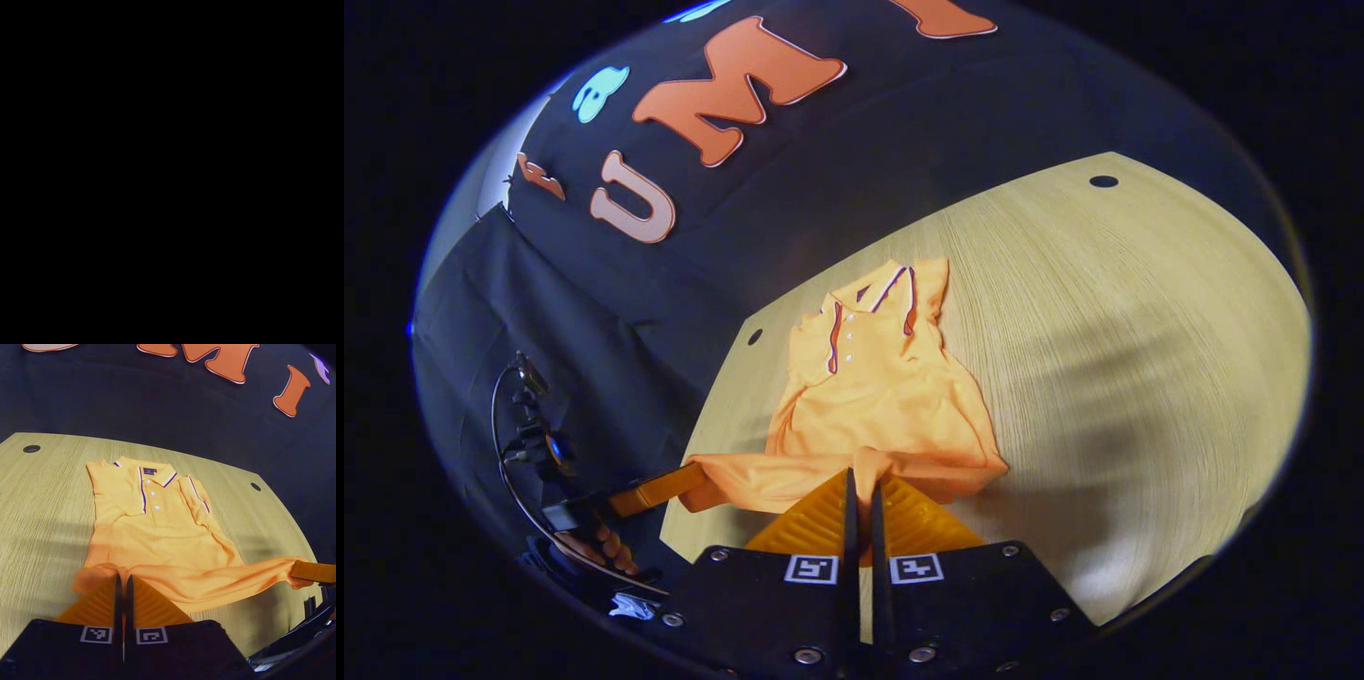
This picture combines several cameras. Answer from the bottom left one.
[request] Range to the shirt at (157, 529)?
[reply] Roughly 0.341 m
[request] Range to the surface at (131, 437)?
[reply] Roughly 0.599 m
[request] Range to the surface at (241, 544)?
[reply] Roughly 0.398 m
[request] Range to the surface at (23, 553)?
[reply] Roughly 0.202 m
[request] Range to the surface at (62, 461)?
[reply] Roughly 0.406 m
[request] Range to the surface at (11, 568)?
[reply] Roughly 0.175 m
